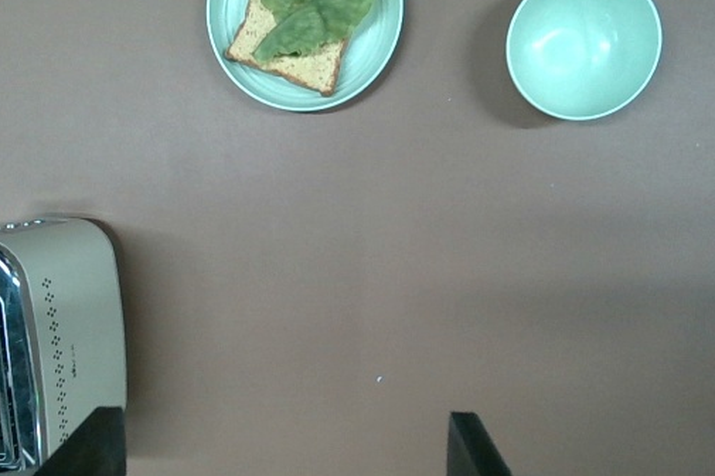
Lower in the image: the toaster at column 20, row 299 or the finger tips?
the finger tips
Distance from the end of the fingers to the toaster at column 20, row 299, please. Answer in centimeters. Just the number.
37.6
